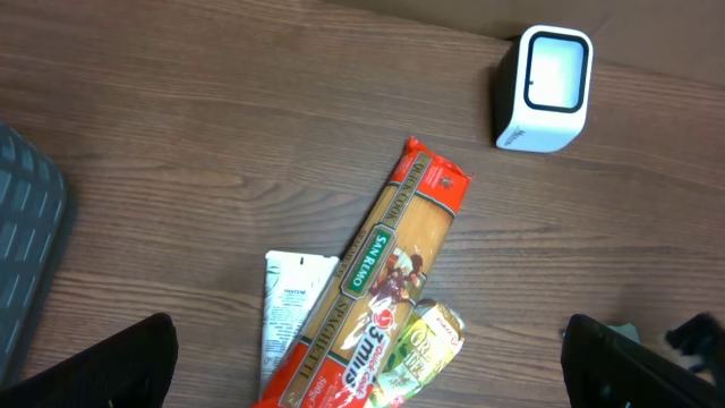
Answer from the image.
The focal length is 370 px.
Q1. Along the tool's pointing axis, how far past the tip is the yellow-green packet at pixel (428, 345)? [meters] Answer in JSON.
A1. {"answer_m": 0.178}

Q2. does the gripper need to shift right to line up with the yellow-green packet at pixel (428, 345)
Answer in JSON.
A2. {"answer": true}

